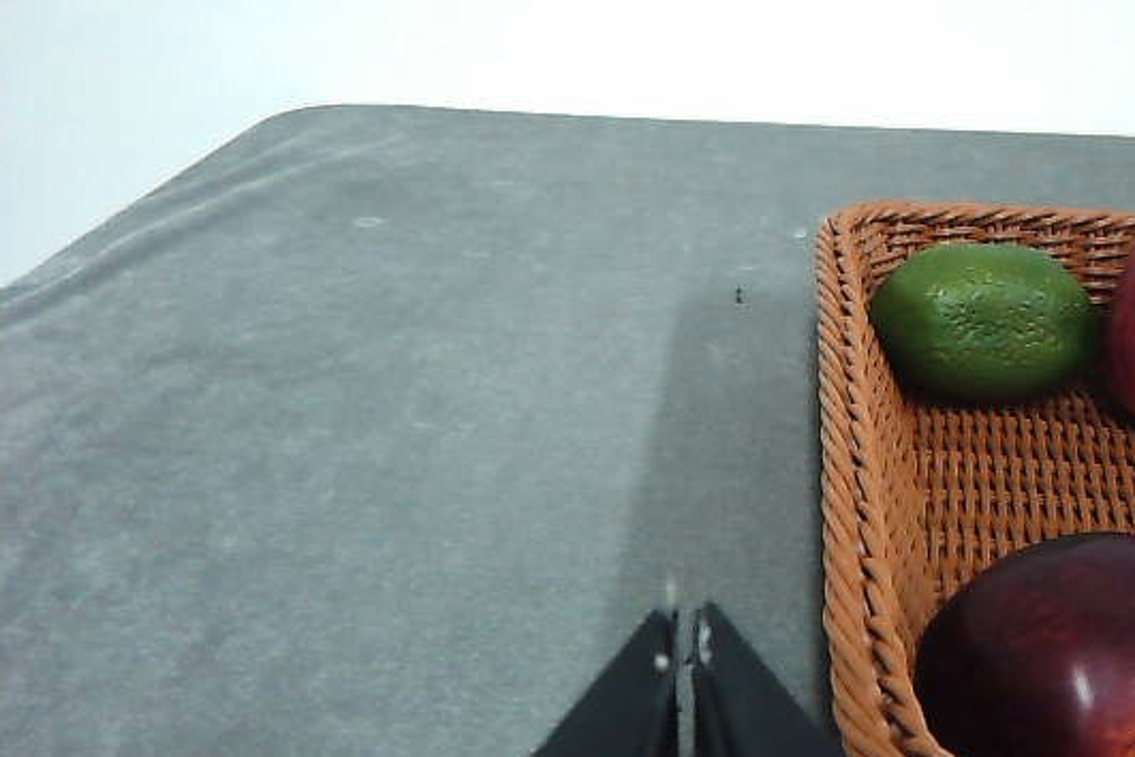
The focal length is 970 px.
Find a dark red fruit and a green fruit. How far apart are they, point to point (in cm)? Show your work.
Dark red fruit: at (1093, 672), depth ≈ 19.0 cm
Green fruit: at (986, 315), depth ≈ 34.0 cm
Gap across the image ≈ 8.7 cm
Depth gap = 34.0 − 19.0 = 15.0 cm
Straight-line distance = √(gap across the image² + depth gap²) = √(8.7² + 15.0²) = 17.3 cm
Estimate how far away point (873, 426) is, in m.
0.264
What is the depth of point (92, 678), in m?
0.268
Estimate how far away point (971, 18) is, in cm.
67.1
